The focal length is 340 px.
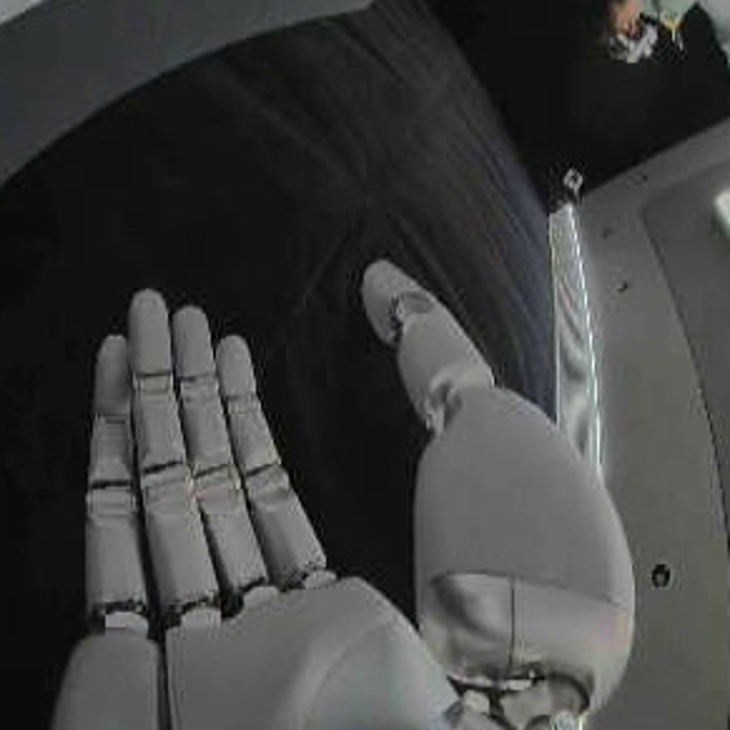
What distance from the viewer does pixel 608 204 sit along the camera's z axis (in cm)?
215.9

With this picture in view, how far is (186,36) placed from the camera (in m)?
0.247

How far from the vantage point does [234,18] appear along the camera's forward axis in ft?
0.959

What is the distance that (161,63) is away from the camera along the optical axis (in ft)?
0.813

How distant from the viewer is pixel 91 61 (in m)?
0.164

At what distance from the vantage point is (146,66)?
230mm

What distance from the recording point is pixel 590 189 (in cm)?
239.7
